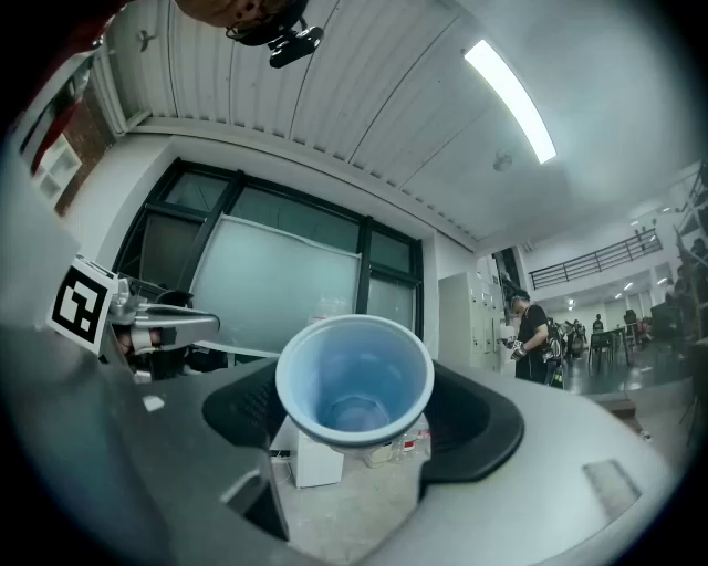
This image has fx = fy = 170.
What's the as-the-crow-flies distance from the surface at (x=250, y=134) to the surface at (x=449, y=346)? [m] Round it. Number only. 3.2
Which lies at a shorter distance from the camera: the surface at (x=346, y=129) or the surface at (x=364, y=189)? surface at (x=346, y=129)
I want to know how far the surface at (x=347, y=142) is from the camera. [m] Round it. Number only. 1.5
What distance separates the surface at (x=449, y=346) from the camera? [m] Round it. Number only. 1.6
